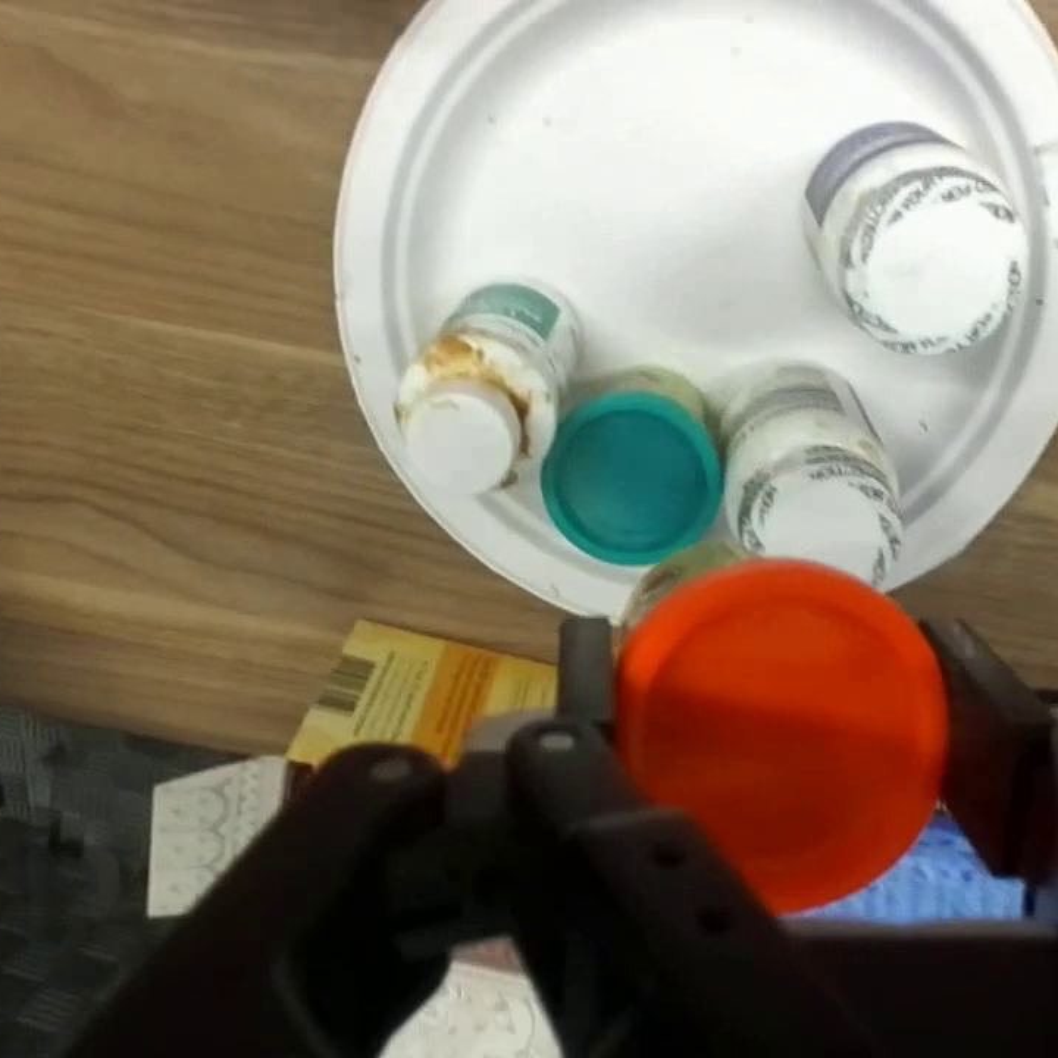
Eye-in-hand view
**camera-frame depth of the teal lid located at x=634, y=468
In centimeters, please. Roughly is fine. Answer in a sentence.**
The distance from the camera to the teal lid located at x=634, y=468 is 31 centimeters.

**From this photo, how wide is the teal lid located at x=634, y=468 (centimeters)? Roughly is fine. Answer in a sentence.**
The true width of the teal lid located at x=634, y=468 is 5 centimeters.

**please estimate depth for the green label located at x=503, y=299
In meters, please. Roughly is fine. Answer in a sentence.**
The green label located at x=503, y=299 lies at roughly 0.31 meters from the camera.

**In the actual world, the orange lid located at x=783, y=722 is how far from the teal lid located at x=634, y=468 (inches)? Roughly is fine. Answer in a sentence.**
In the real scene, the orange lid located at x=783, y=722 and the teal lid located at x=634, y=468 are separated by 6 inches, point to point.

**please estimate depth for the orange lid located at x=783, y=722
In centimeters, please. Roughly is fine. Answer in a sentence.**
Looking through the camera, the orange lid located at x=783, y=722 is about 15 centimeters away.

